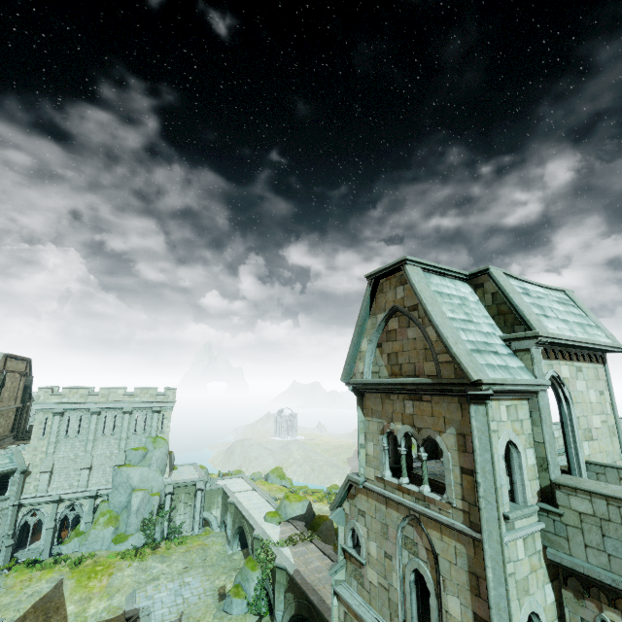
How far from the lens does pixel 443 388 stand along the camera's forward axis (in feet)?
32.3

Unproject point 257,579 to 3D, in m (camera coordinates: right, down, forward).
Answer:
(-4.40, 21.93, 25.38)

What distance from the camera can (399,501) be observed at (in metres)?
11.1

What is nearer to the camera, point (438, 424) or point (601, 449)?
point (438, 424)

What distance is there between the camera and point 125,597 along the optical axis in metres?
26.6

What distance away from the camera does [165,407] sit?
39094 millimetres

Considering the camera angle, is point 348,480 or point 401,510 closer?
point 401,510

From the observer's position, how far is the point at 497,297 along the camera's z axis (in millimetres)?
11898

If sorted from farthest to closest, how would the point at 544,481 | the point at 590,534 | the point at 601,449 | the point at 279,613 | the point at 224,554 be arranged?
the point at 224,554 > the point at 279,613 > the point at 601,449 > the point at 544,481 > the point at 590,534

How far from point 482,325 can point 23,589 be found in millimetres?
42187

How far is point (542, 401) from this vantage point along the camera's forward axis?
10125mm

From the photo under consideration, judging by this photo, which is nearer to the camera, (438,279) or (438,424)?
(438,424)

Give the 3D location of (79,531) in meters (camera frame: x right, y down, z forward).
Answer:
(-24.57, 23.34, 32.97)

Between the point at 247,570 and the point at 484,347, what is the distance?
92.2 feet

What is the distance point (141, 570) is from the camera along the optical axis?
2964cm

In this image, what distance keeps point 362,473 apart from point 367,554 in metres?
2.93

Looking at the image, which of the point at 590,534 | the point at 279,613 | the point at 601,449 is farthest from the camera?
the point at 279,613

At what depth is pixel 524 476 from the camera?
9.46m

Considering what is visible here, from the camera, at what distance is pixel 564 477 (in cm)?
924

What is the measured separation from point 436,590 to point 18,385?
51.4m

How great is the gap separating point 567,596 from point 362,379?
846cm

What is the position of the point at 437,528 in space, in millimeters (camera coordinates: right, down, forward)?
(3998, 6848, 9805)

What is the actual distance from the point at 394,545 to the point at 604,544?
6108 mm
